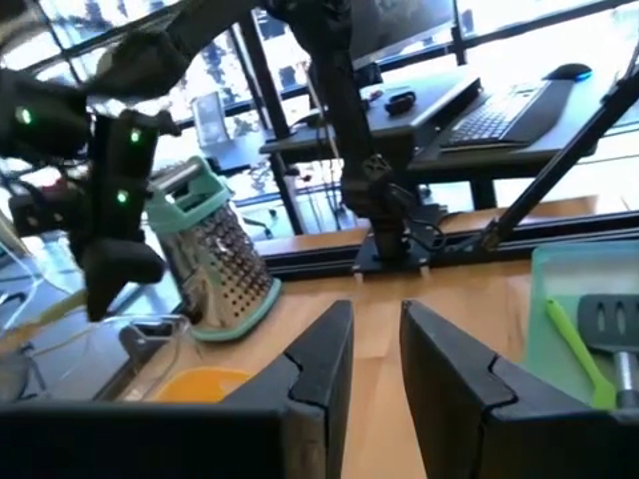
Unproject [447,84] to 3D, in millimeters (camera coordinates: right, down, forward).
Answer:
(351, -422, 1163)

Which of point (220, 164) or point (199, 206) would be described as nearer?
point (199, 206)

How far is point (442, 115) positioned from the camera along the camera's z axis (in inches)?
39.75

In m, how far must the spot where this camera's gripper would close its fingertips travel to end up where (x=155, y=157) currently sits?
0.371

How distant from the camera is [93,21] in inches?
141.41

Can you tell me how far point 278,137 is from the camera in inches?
46.73

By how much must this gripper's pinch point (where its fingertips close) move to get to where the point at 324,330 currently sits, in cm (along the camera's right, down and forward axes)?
(-1.3, -0.2, -2.4)

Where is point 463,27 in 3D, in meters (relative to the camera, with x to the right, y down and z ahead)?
(0.989, -1.451, 2.909)

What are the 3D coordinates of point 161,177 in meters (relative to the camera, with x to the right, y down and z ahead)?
(-0.215, -0.085, 0.597)

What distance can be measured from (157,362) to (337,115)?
457mm

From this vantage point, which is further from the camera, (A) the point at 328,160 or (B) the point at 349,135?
(A) the point at 328,160

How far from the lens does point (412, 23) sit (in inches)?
41.89

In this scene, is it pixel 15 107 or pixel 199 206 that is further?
pixel 199 206

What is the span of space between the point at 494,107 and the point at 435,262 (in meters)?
0.569

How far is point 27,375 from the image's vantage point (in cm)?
227.3

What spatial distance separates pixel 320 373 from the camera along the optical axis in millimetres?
67

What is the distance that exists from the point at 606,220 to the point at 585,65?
76.4 centimetres

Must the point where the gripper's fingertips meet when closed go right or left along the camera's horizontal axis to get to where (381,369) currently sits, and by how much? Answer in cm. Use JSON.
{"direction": "right", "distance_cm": 6.0}

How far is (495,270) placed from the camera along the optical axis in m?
0.611

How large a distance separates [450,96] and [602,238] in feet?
1.919

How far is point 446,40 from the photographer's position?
2.959 m

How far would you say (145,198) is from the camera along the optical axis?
0.426 m

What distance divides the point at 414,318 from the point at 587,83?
1.217 metres

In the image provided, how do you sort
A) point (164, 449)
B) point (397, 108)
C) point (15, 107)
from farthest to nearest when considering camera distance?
point (397, 108)
point (15, 107)
point (164, 449)

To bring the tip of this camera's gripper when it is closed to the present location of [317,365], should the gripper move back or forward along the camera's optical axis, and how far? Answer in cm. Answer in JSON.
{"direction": "back", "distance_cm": 3.9}

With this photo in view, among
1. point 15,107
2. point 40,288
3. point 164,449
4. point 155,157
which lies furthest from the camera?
point 40,288
